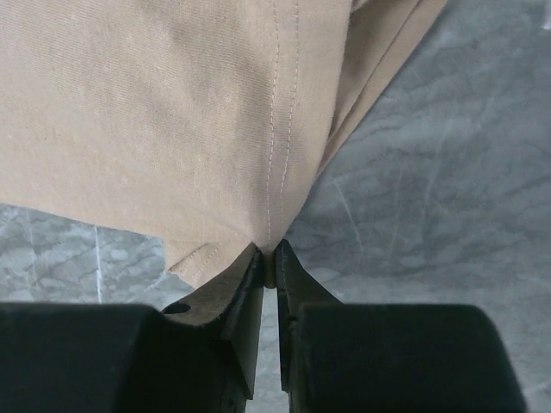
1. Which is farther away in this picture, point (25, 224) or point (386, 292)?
Point (25, 224) is the farther one.
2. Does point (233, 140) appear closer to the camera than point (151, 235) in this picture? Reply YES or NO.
YES
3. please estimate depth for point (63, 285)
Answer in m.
Somewhere near 0.190 m.
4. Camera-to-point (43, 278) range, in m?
0.192 m, roughly.
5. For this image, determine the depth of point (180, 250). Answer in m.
About 0.160 m from the camera.
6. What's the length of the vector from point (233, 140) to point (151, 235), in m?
0.069 m
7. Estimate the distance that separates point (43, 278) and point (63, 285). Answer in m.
Just about 0.013 m.
